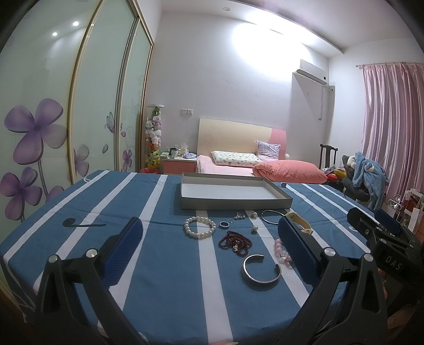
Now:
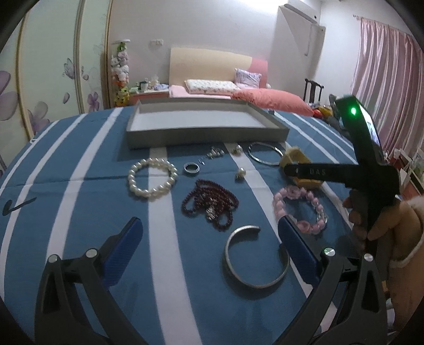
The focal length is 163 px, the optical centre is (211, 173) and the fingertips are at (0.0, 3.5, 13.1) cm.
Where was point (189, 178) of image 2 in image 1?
[223, 229]
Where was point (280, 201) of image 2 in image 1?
[278, 243]
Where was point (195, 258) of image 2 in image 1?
[226, 268]
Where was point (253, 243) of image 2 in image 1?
[259, 264]
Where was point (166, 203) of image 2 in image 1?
[209, 241]
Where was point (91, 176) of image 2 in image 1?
[155, 220]
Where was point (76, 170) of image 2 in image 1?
[142, 215]
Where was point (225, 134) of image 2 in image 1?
[246, 204]
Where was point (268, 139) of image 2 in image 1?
[277, 207]
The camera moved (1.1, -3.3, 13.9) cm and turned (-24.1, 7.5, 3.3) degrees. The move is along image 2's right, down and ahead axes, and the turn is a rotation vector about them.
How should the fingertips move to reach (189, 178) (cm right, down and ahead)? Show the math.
Same point in image 1: (223, 229)
Lens distortion: too large to triangulate
Depth: about 21.4 cm
Right of the camera = (x - centre x) * depth / focal length = (189 - 211) * 21.4 / 163 = -2.9 cm
Down from the camera = (y - centre y) * depth / focal length = (178 - 173) * 21.4 / 163 = 0.7 cm
From the fingertips = (right, down, depth) - fingertips = (-2.9, 0.7, 21.4) - (0.0, 3.5, 13.1) = (-2.9, -2.8, 8.3) cm
Is that point where the fingertips would close? no
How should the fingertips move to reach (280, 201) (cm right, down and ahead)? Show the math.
Same point in image 1: (278, 243)
Lens distortion: too large to triangulate
Depth: about 18.9 cm
Right of the camera: about 8.7 cm
Down from the camera: about 3.5 cm
From the fingertips = (right, down, depth) - fingertips = (8.7, 3.5, 18.9) - (0.0, 3.5, 13.1) = (8.7, 0.0, 5.8) cm
Is that point where the fingertips would close? no
